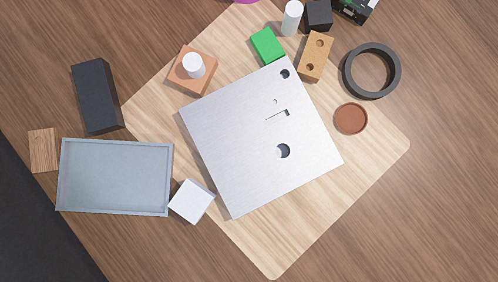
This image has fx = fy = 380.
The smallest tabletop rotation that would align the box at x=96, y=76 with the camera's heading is 15°.
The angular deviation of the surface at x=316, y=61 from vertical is 90°.
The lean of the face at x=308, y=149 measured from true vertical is 90°.
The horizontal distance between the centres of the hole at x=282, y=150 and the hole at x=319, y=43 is 194 mm.
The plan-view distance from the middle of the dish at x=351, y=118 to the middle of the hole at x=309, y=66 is 112 mm.
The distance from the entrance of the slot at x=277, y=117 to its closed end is 12 mm.
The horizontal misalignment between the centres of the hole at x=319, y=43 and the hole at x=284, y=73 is 82 mm.
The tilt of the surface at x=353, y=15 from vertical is 0°.
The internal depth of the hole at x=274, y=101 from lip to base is 4 mm.
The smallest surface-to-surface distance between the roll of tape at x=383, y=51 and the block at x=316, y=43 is 33 mm.
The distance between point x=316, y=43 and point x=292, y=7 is 86 mm.
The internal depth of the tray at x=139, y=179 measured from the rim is 12 mm.
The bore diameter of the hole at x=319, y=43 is 14 mm.
